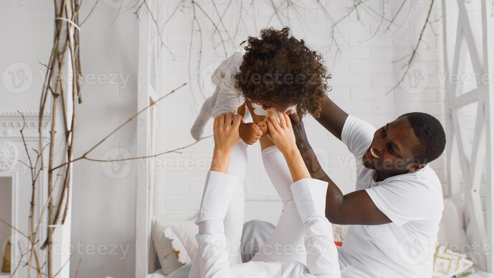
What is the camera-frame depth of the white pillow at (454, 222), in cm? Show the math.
Opposite edges: (446, 198), (459, 252)
Physical size across the line of sight ≈ 34.1 cm
Apparent size = sqrt((459 - 446)^2 + (252 - 198)^2) = 56 px
Focal length ≈ 410 px
Distance from the camera = focal length * physical size / apparent size = 410 * 34.1 / 56 = 249.7 cm
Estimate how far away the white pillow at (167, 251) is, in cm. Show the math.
Opposite edges: (152, 222), (173, 271)
Physical size across the line of sight ≈ 28.9 cm
Apparent size = sqrt((173 - 152)^2 + (271 - 222)^2) = 53 px
Distance from the camera = focal length * physical size / apparent size = 410 * 28.9 / 53 = 223.6 cm
